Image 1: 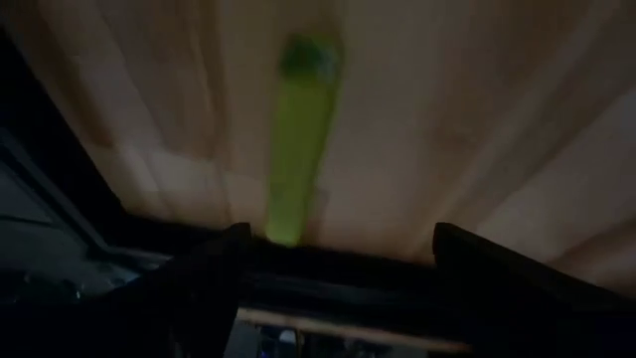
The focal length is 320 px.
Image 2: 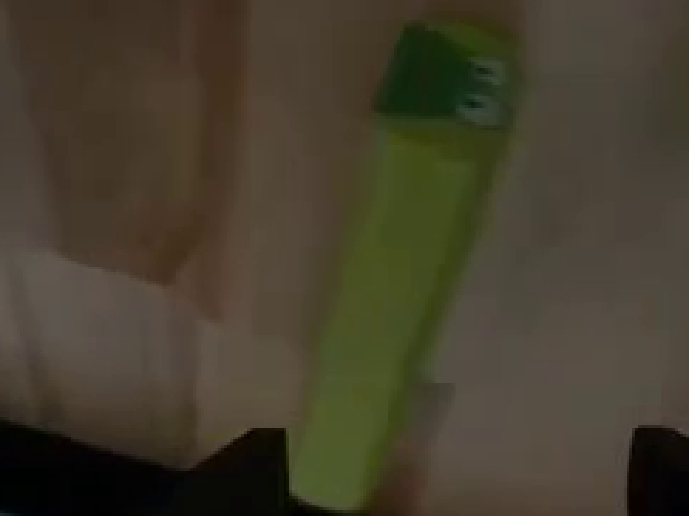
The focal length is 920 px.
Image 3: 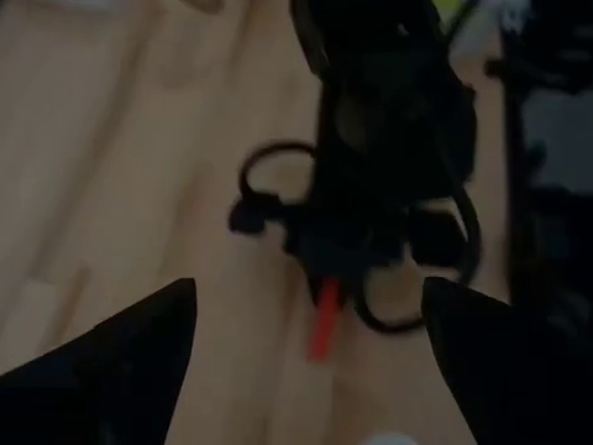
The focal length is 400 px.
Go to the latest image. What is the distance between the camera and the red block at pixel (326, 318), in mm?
356

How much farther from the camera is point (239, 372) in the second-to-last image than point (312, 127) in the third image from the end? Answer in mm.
80

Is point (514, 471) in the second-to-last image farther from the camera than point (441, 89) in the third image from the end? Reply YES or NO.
YES

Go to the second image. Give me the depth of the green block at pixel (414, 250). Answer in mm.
105

